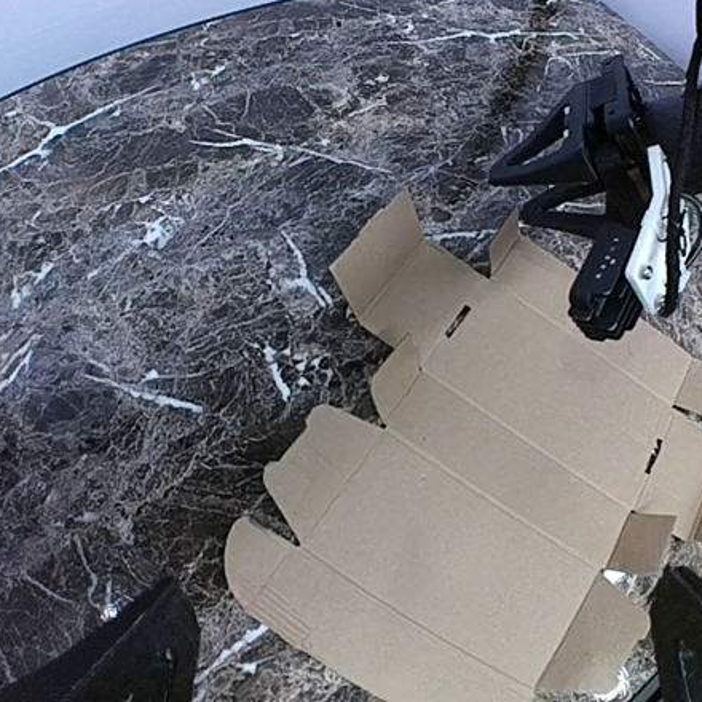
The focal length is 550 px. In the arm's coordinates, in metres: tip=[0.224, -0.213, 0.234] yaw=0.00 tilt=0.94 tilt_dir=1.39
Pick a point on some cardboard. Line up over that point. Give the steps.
Cardboard: pixel (535, 461)
Going straight down, the gripper lands at: (334, 599)
Offset right in the image ≈ 0.129 m
Offset up in the image ≈ 0.088 m
Image right, in the arm's axes = (cos(yaw), sin(yaw)) = (cos(0.00), sin(0.00)) = (1.000, 0.000)
Image up, in the arm's axes = (-sin(yaw), cos(yaw)) = (0.000, 1.000)
Move = offset right · image right + offset up · image up = 0.129 · (1.000, 0.000) + 0.088 · (0.000, 1.000) = (0.129, 0.088) m
Target = tip + move = (0.224, -0.213) + (0.129, 0.088) = (0.353, -0.125) m
Distance to move = √(0.129² + 0.088²) = 0.156 m
Lined up before moving (within 0.02 m)? 0.156 ≥ 0.02, so no
